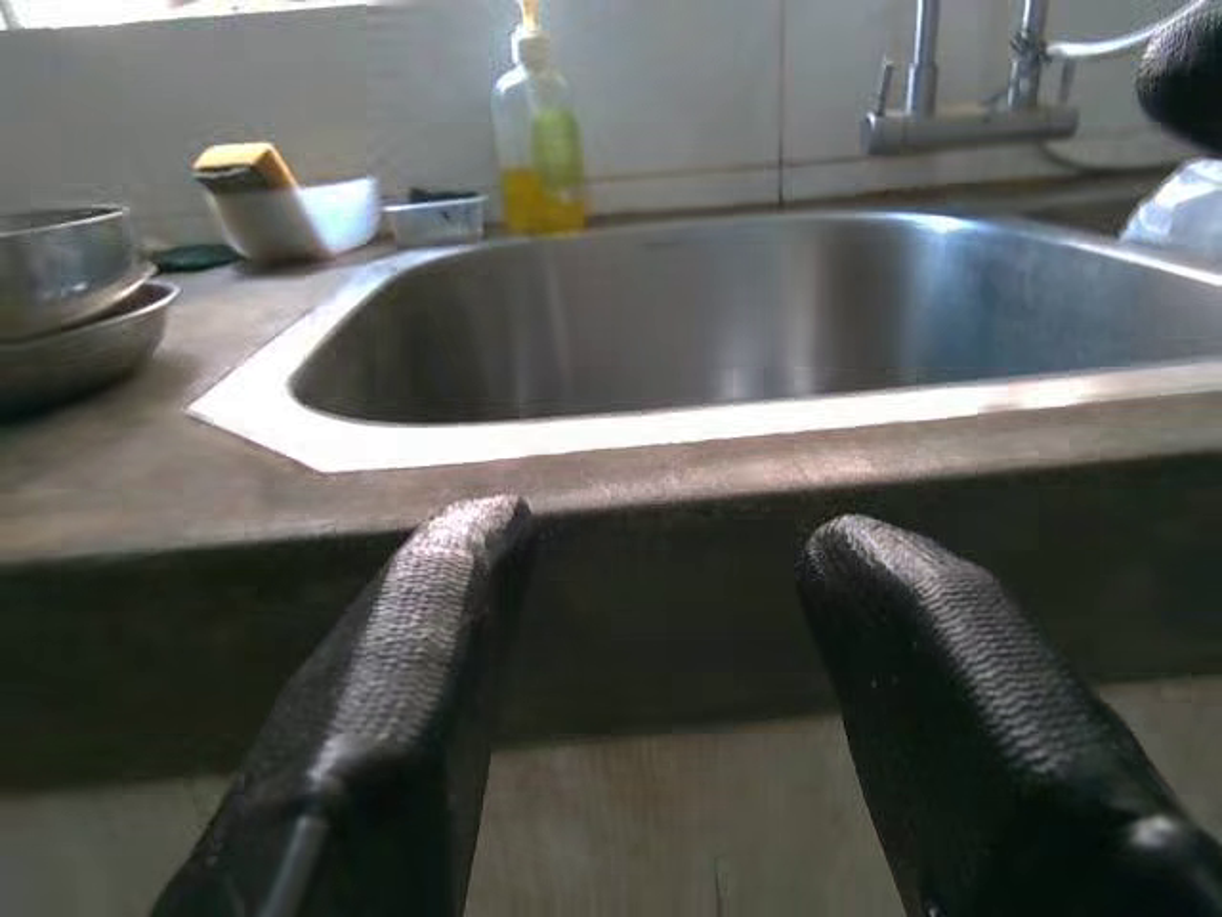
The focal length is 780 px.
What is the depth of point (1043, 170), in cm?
71.0
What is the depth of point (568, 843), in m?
0.266
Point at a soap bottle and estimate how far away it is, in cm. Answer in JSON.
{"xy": [537, 140], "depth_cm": 61.5}
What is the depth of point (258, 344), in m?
0.380
